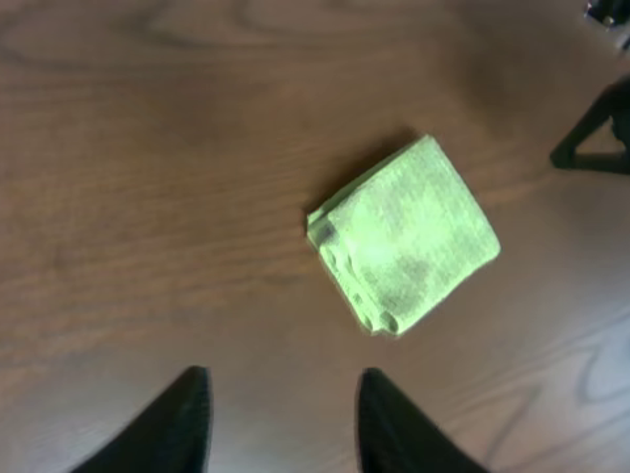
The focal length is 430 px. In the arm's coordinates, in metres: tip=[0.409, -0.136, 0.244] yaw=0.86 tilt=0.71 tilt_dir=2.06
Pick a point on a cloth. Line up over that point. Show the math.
Cloth: pixel (400, 234)
Where the gripper would land: (182, 339)
Offset right in the image ≈ 0.175 m
Offset up in the image ≈ 0.088 m
Image right, in the arm's axes = (cos(yaw), sin(yaw)) = (cos(0.86), sin(0.86)) = (0.652, 0.758)
Image up, in the arm's axes = (-sin(yaw), cos(yaw)) = (-0.758, 0.652)
Move = offset right · image right + offset up · image up = 0.175 · (0.652, 0.758) + 0.088 · (-0.758, 0.652) = (0.047, 0.190) m
New position = tip + move = (0.409, -0.136) + (0.047, 0.190) = (0.456, 0.054) m
Length of the move = √(0.047² + 0.190²) = 0.196 m
Lined up to begin with (within 0.02 m)? 0.196 ≥ 0.02, so no
